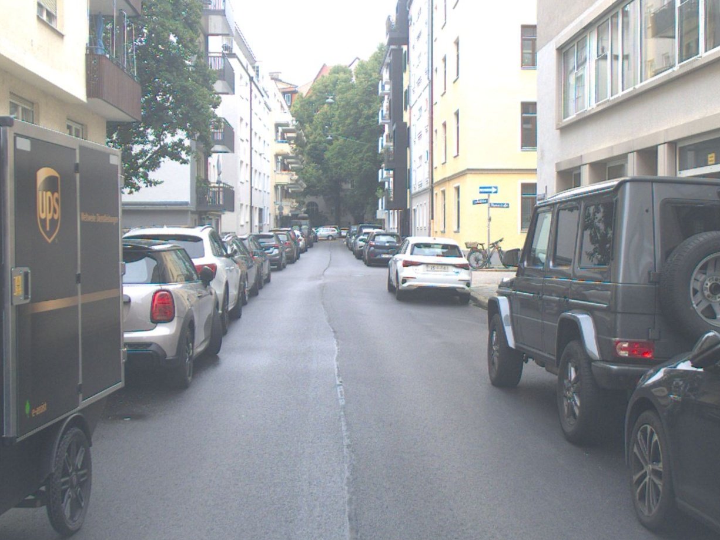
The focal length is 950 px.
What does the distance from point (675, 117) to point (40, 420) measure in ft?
44.9

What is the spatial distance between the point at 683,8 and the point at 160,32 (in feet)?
51.1

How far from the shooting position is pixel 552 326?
8.57m

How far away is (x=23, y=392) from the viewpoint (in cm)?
424

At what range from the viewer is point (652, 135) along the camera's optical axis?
16.7 metres

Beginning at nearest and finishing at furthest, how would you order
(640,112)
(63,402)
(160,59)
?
(63,402)
(640,112)
(160,59)

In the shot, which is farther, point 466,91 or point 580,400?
point 466,91

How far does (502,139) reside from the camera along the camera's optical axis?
1585 inches

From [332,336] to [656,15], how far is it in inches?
344

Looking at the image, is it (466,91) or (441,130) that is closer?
(466,91)

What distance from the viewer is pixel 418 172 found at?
2390 inches

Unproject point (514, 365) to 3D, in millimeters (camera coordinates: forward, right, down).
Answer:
(9956, 1615, 951)

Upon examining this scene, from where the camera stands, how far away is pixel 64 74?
751 inches

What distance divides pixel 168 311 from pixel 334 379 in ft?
6.51

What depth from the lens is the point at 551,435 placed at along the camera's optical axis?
25.0 feet

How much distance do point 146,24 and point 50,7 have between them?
8.56 m

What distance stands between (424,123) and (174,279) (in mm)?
49497

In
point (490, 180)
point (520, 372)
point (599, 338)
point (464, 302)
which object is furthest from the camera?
point (490, 180)

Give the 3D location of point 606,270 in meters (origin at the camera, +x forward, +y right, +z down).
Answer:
(7.08, 1.83, 0.00)

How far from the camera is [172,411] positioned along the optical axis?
8.43m

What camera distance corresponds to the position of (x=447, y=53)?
152ft

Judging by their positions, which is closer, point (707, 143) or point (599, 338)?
point (599, 338)

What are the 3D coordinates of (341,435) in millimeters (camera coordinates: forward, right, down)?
(7295, -139, 1200)
